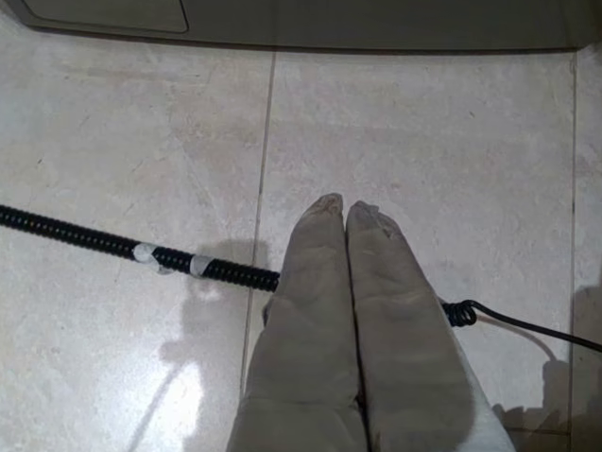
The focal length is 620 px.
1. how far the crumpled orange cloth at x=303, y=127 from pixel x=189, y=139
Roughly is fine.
I don't see any crumpled orange cloth in this image.
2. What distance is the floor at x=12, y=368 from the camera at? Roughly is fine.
Somewhere near 62 cm.
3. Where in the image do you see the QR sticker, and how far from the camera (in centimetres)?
I'd need a view that shows the QR sticker, and this one doesn't.
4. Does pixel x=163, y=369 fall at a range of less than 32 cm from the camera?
No
